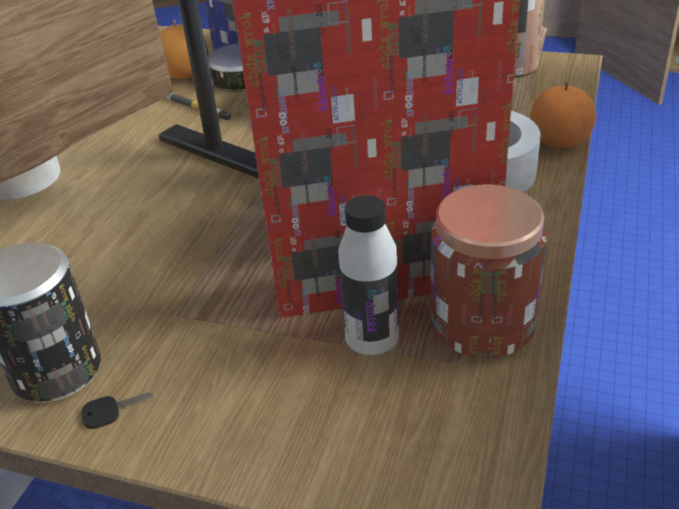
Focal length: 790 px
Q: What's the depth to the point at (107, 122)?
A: about 755 mm
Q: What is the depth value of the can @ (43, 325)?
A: about 582 mm
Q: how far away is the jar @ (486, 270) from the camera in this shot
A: about 574 mm
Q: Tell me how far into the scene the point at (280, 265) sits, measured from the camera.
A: about 652 mm
